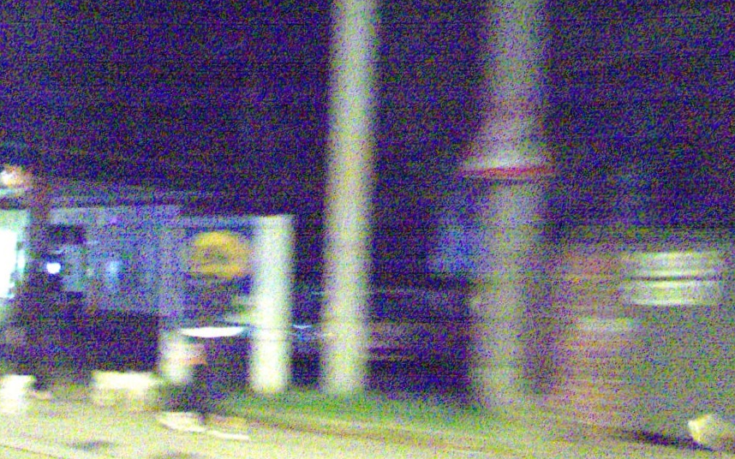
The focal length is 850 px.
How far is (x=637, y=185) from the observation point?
11.9 m

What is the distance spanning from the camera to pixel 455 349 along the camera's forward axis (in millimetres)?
15695

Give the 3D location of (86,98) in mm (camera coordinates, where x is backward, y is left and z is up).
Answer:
(-35601, 12042, 5492)

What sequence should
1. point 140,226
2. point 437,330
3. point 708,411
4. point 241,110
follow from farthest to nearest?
1. point 241,110
2. point 140,226
3. point 437,330
4. point 708,411

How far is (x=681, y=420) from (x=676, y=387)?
0.79ft

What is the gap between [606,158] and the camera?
10460 mm

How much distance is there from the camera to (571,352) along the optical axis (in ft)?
23.6

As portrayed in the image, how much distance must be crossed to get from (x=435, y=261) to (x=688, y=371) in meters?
12.2

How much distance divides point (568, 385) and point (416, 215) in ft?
73.9

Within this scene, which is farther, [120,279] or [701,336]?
[120,279]

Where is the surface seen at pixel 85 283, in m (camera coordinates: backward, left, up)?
(-33.28, 11.36, -2.08)

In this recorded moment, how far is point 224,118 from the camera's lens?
1682 inches

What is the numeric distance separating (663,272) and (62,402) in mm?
7178

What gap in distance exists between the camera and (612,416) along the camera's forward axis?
6.99 metres

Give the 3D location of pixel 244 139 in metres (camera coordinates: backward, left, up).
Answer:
(-41.20, 6.00, 4.25)

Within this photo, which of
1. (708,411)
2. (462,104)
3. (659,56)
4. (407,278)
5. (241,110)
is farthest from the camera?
(241,110)

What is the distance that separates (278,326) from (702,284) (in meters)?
4.42

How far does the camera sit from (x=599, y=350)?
7075 mm

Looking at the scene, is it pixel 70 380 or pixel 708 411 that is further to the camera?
pixel 70 380

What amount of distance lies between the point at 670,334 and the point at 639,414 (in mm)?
661

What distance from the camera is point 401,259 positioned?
22.0 meters

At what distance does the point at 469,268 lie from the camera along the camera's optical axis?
18.0 meters

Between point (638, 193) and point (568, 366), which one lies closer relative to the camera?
point (568, 366)
